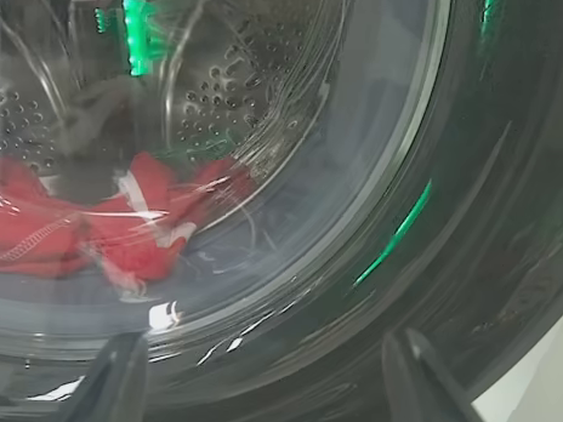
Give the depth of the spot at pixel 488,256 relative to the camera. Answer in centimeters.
Approx. 25.8 cm.
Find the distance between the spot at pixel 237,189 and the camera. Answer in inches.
Approx. 12.9 in.
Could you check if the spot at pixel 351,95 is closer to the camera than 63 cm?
Yep.
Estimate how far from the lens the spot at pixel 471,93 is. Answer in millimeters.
Approx. 240 mm.
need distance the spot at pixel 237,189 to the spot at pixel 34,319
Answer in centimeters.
Approx. 12.5 cm.
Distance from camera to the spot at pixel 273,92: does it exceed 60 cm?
Nope.
